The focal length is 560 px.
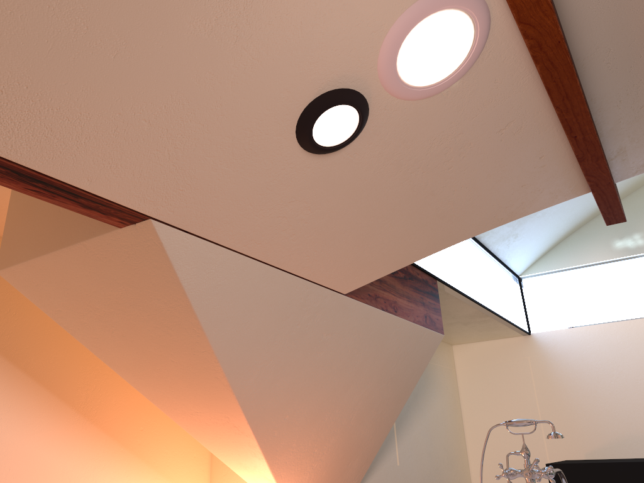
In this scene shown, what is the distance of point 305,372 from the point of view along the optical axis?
2487mm

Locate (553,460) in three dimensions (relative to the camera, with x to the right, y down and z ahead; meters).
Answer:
(2.12, 1.79, 5.09)

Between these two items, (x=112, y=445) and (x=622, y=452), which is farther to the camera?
(x=622, y=452)

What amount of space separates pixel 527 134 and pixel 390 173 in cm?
60

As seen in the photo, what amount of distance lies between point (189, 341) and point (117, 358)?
0.41 meters

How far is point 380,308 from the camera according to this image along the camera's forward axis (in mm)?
2730

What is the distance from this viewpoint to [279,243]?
195 cm

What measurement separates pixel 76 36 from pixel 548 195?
2.14 m

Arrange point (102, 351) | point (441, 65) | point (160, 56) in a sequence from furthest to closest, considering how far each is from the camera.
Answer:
point (102, 351) > point (441, 65) > point (160, 56)

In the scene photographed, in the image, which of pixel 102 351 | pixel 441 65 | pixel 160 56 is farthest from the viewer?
pixel 102 351

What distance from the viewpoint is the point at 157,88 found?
1.31m

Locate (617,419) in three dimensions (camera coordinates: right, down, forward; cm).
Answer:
(260, 136, 489)

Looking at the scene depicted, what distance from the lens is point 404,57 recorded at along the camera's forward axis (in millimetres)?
1564

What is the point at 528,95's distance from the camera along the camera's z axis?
76.8 inches

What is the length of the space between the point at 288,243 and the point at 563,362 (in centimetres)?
417

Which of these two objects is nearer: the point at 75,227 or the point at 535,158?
the point at 75,227

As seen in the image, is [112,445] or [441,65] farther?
[112,445]

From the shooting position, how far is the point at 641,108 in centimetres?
232

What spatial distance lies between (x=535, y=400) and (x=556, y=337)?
639 mm

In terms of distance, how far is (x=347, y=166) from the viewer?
182 cm

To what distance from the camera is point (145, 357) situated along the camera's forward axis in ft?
7.04

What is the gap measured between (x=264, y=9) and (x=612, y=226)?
502 centimetres

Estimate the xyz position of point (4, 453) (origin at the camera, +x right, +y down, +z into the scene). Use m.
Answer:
(-1.36, 0.81, 2.39)
